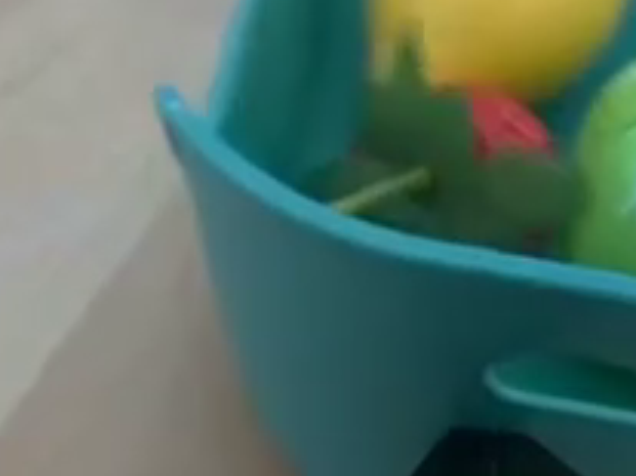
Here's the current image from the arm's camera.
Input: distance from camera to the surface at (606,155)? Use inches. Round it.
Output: approx. 5 in
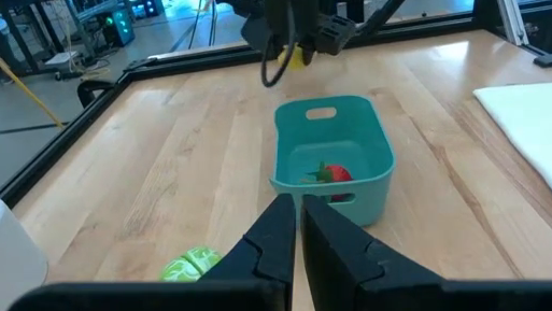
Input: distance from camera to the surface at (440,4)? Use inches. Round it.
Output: approx. 33 in
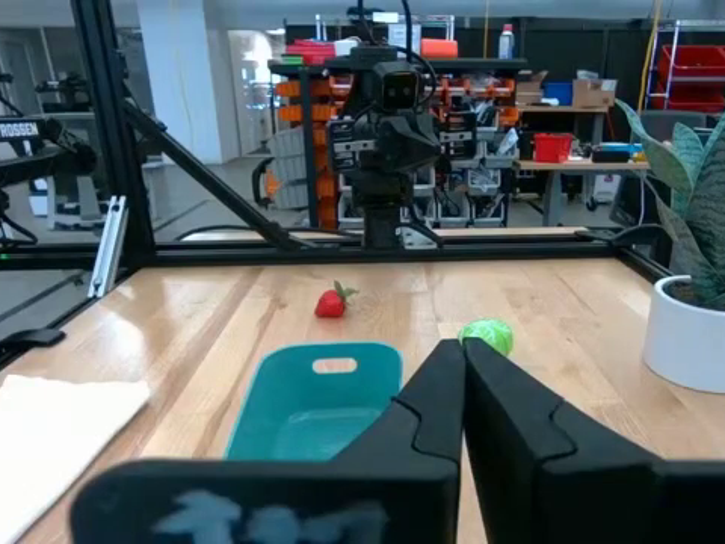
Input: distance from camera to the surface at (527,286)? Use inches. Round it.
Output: approx. 24 in
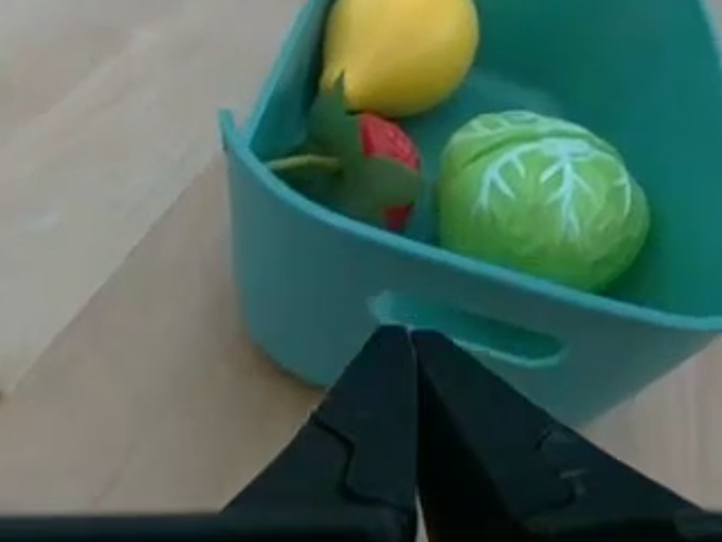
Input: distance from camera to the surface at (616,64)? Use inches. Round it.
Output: approx. 9 in
